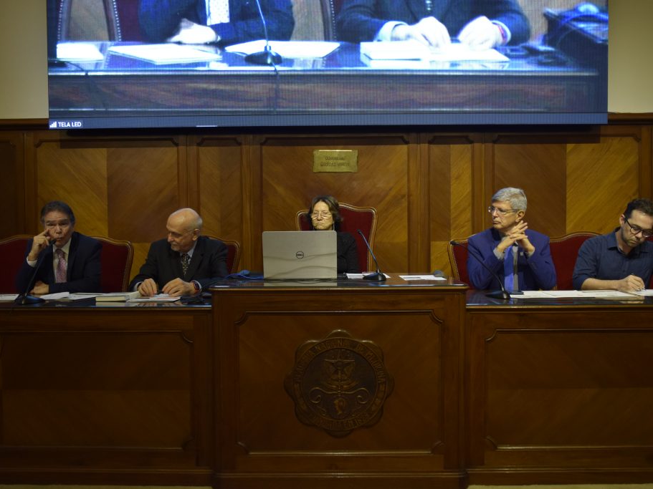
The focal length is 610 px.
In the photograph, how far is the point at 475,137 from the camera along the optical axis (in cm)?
458

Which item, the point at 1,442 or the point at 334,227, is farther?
the point at 334,227

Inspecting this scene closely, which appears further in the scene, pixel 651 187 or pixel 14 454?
pixel 651 187

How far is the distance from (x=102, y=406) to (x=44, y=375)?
27 cm

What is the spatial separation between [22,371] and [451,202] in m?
3.18

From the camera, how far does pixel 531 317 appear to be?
7.92ft

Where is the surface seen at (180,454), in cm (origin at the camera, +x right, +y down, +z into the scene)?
(-59, 85, 244)

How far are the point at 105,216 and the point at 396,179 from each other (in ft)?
7.34

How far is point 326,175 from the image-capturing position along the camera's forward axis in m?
4.64

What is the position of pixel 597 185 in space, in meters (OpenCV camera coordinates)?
(2.05, -0.45, 4.63)

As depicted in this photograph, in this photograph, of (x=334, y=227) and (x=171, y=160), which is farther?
(x=171, y=160)

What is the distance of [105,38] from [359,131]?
1990 millimetres

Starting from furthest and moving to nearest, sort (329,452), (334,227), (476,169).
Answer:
1. (476,169)
2. (334,227)
3. (329,452)

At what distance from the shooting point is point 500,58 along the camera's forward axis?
14.6 ft

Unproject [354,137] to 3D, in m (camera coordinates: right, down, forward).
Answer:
(0.21, -0.81, 4.61)

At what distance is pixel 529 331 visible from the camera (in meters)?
2.41

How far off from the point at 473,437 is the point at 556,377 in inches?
16.0

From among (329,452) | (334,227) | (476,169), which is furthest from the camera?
(476,169)

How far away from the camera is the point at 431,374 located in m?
2.38

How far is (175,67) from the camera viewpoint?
175 inches

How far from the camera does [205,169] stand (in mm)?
4635

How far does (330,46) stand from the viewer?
4.44m

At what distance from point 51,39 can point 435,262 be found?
10.8ft
